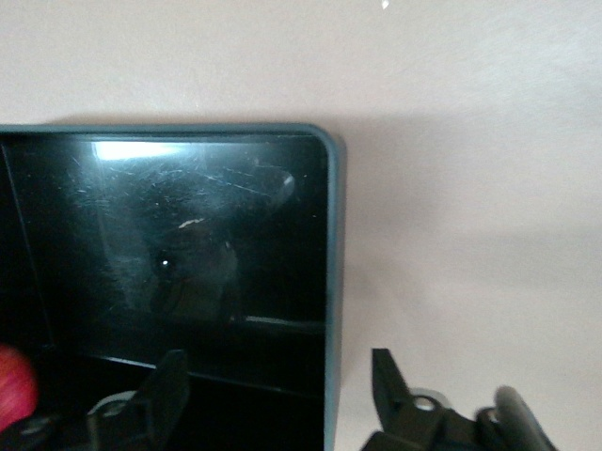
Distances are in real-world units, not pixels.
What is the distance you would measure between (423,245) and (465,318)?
61 millimetres

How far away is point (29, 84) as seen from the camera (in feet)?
0.962

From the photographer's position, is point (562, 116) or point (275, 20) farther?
point (275, 20)

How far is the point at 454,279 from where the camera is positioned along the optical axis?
25.1 cm

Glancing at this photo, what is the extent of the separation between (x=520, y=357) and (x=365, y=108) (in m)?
0.205

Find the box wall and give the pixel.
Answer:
(329, 283)

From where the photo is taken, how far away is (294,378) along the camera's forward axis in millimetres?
301

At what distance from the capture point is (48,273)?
0.338 m

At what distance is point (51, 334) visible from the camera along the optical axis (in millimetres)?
358

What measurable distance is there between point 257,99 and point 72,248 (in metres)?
0.217

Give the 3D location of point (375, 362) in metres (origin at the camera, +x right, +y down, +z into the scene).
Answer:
(0.028, 0.052, 0.140)

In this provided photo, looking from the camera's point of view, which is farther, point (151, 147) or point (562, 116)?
point (151, 147)

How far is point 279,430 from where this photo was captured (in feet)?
0.907

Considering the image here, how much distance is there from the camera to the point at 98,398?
12.17 inches

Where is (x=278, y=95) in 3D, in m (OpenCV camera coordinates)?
(-0.017, -0.089, 0.246)

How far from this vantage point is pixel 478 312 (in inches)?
9.98

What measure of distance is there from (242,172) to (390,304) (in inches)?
5.71

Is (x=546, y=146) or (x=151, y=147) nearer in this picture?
(x=546, y=146)
